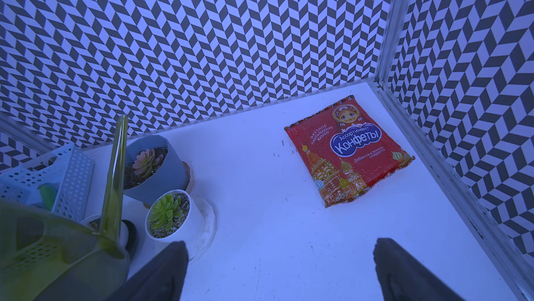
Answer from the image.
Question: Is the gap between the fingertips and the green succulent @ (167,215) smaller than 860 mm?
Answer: yep

